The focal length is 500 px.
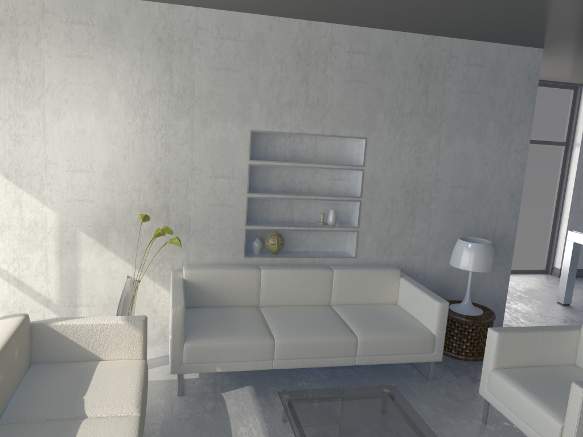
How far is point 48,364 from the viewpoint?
2.71m

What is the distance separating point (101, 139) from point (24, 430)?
205cm

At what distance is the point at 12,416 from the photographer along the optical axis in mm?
2234

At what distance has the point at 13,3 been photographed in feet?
10.8

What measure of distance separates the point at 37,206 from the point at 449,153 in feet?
10.5

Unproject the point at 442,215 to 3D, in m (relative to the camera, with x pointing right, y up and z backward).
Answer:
(1.28, 0.03, -4.29)

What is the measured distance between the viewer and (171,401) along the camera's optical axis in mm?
3115

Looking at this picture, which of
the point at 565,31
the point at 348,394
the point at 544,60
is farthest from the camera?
the point at 544,60

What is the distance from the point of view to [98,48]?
3.45 meters

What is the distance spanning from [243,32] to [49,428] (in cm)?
278

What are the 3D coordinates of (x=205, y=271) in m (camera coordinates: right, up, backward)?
(-0.63, -0.39, -3.67)

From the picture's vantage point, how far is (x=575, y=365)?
3166 millimetres

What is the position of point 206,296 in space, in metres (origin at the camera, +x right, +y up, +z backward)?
(-0.62, -0.57, -3.70)

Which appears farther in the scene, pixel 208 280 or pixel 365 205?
pixel 365 205

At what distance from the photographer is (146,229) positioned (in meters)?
3.75

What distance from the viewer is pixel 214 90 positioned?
3675mm

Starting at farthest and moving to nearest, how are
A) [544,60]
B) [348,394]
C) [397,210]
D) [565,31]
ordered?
[544,60], [397,210], [565,31], [348,394]

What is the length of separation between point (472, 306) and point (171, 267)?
242 cm

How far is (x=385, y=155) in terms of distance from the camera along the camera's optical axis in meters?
4.07

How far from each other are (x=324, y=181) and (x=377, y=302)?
1076 mm

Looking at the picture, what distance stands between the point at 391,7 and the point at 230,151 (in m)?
1.49

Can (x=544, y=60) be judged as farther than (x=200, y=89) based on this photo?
Yes

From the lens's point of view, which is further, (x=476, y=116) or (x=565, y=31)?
(x=476, y=116)
